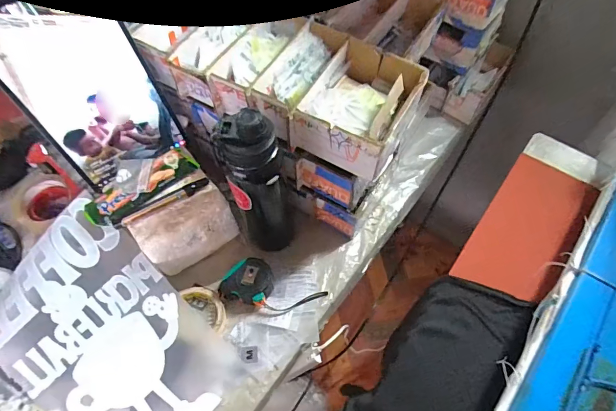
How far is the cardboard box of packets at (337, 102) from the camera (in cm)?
54.6
